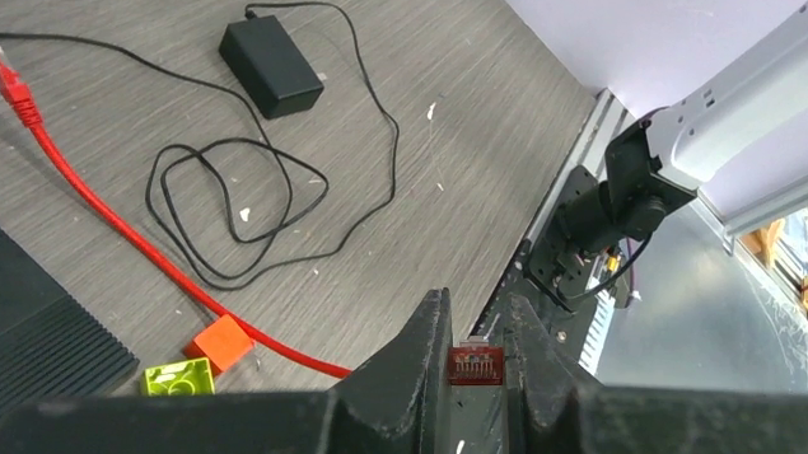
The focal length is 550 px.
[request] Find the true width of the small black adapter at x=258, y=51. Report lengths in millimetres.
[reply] Around 52mm, I'd say.
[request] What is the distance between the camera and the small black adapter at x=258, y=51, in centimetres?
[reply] Somewhere near 41.1cm.
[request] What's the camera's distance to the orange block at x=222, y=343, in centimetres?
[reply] 31.6cm, roughly.
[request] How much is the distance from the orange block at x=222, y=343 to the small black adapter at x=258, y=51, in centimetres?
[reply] I get 22.3cm.
